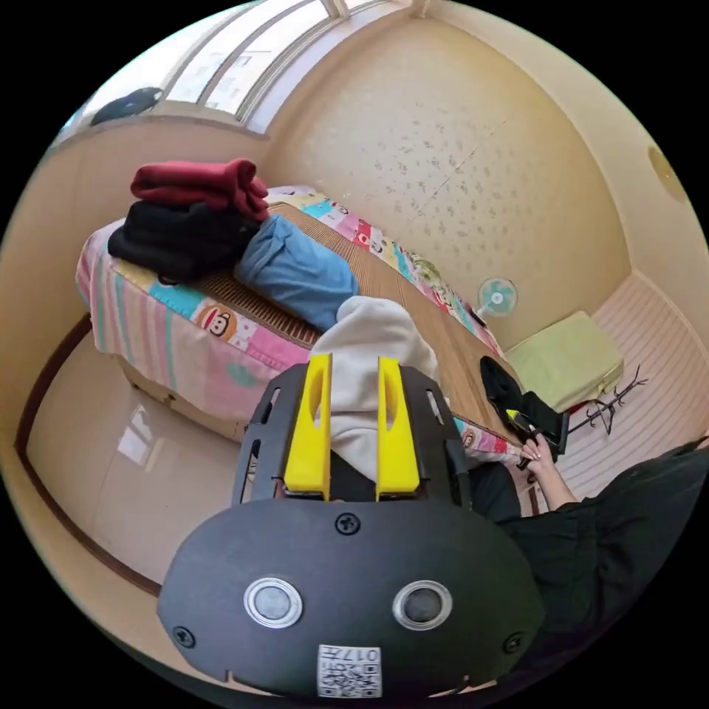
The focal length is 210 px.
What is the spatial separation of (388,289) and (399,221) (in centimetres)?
106.9

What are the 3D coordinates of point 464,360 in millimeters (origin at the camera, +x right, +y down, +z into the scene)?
(462, -2, 825)

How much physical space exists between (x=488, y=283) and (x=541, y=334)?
112.1 cm

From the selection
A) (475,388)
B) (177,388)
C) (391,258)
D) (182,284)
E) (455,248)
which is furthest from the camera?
(455,248)

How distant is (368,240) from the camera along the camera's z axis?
3.722 feet

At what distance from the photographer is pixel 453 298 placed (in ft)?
5.139

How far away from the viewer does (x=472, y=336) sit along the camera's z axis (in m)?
1.184

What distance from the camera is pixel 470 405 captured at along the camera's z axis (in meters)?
0.605

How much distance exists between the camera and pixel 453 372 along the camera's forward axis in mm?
684

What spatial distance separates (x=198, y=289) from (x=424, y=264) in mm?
1541

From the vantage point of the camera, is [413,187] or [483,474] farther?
[413,187]

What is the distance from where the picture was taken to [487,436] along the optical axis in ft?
1.826

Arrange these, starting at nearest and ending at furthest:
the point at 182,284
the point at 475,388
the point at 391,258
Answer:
1. the point at 182,284
2. the point at 475,388
3. the point at 391,258

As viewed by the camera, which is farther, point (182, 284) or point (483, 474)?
point (483, 474)

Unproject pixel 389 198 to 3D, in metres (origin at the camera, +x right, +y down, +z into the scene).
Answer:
(0.259, -1.259, 1.318)

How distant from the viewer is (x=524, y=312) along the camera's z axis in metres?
1.764

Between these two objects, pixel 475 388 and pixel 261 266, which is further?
pixel 475 388

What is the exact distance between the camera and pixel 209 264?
28.8cm

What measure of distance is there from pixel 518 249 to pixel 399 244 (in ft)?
3.659

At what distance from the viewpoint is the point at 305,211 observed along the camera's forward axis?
87.3 cm

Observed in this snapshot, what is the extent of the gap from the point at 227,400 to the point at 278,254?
0.302m

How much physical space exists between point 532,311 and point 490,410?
6.204 ft

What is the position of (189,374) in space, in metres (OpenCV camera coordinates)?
(-0.316, 0.024, 0.322)
